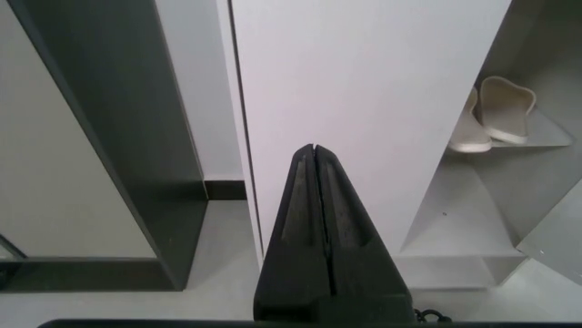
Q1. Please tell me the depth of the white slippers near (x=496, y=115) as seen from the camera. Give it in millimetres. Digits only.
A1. 465

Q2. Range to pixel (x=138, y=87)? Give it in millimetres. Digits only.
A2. 452

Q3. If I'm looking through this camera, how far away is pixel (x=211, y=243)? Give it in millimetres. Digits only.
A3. 722

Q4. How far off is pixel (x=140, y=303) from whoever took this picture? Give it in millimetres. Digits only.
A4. 623

